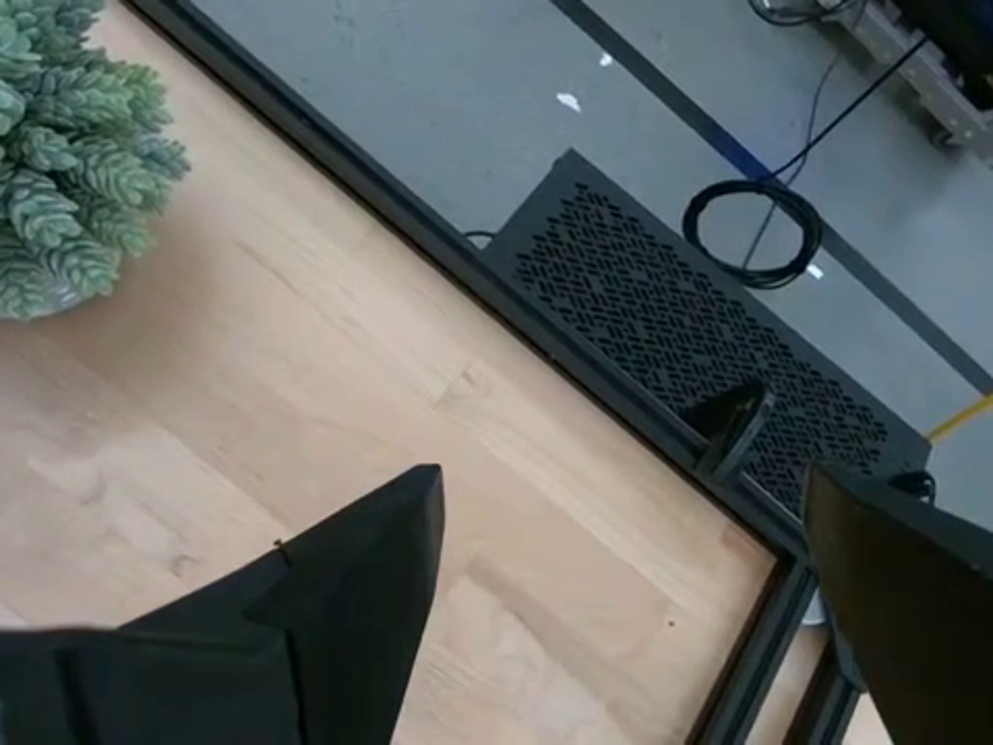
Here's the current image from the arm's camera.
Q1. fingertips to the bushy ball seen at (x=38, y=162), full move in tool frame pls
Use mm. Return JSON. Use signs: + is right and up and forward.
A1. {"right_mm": -202, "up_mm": 44, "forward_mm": 160}

